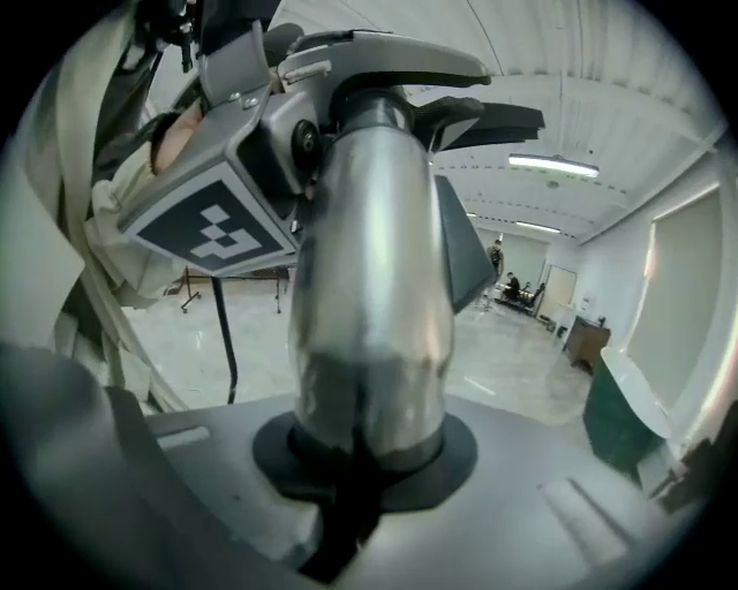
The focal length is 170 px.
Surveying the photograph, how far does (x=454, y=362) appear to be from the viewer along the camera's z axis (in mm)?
1663
